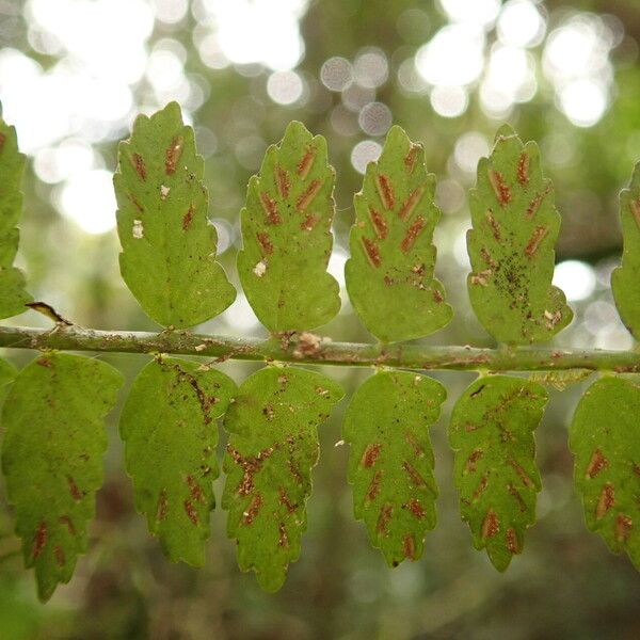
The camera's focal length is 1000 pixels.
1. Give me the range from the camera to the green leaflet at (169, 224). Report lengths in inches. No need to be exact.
The green leaflet at (169, 224) sits about 4 in away.
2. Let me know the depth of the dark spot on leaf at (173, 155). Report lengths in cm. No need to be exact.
Around 9 cm.
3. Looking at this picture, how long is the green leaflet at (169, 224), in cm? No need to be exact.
around 2 cm
